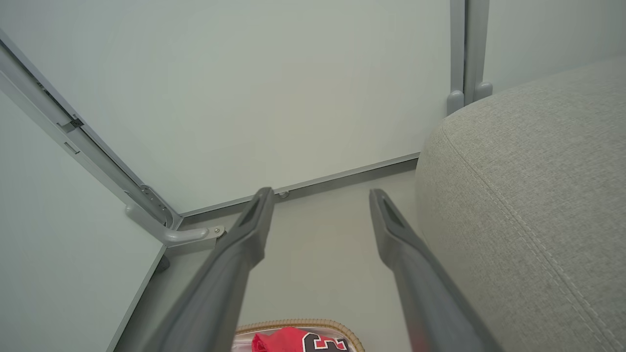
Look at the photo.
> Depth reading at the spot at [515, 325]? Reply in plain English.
The distance from the camera to the spot at [515, 325] is 19.6 centimeters.
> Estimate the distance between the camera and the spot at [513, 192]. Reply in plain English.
The distance between the lens and the spot at [513, 192] is 22.9 centimeters.
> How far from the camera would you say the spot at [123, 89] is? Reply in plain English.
The photo places the spot at [123, 89] at a depth of 59.0 centimeters.
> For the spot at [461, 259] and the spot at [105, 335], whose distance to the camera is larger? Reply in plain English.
Seen from the camera, of the spot at [461, 259] and the spot at [105, 335] the further one is the spot at [105, 335].
